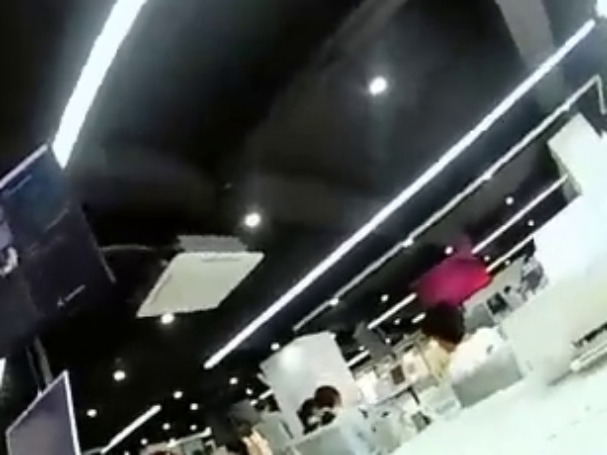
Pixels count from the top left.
### From where the camera sits, does the spot at pixel (443, 64) lie nearer than the spot at pixel (317, 6)? (Y/N)
N

### The spot at pixel (60, 44) vs the spot at pixel (287, 10): is the first one nearer the camera? (Y/N)
Y

### Along the viewing direction, how far away is the spot at pixel (538, 117) in feet? Reply in plain English.
Close to 14.9 feet.

### How far is the spot at pixel (576, 372) from me, looking through this camera in feet? Reply in plain English.
Maybe 1.8 feet.

